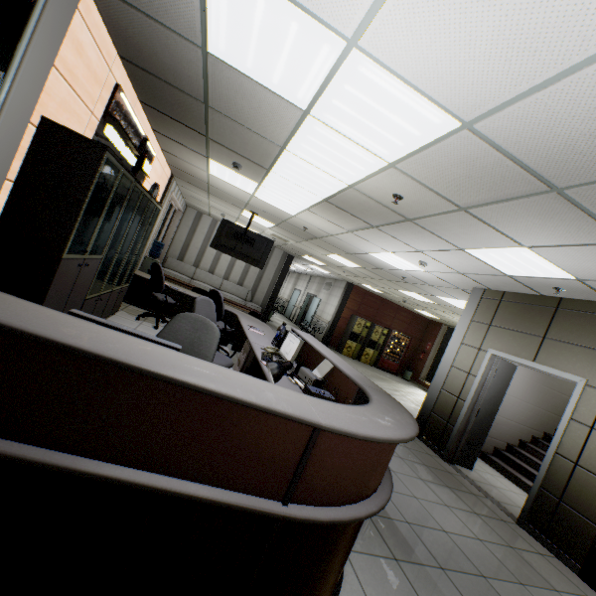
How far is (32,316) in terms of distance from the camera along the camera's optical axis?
1179 millimetres

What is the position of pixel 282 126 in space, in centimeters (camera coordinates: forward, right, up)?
(343, -17, 185)

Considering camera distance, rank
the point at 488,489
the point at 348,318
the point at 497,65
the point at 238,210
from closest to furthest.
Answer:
the point at 497,65, the point at 488,489, the point at 238,210, the point at 348,318

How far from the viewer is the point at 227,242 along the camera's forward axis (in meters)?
8.25

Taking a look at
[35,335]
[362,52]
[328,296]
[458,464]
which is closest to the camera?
[35,335]

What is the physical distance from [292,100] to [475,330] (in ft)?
17.8

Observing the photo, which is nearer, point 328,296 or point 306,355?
point 306,355

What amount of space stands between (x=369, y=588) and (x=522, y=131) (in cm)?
330

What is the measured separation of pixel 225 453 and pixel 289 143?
3462mm

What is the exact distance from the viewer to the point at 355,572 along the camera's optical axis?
90.7 inches

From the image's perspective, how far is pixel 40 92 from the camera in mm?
2479

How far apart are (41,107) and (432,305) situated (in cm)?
1145

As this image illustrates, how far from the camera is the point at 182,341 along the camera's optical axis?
8.22 feet

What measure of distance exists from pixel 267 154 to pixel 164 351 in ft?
12.0

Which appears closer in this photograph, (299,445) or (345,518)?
(299,445)

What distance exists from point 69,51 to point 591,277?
5.94 m

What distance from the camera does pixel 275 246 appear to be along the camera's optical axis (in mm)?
13944

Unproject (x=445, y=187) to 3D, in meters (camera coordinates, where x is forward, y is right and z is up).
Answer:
(3.28, 1.50, 1.13)

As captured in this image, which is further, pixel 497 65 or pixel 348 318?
pixel 348 318

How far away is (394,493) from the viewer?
3752 millimetres

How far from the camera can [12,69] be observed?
218 centimetres

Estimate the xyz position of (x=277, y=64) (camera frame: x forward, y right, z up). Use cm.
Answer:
(251, -16, 185)

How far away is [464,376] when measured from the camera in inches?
239
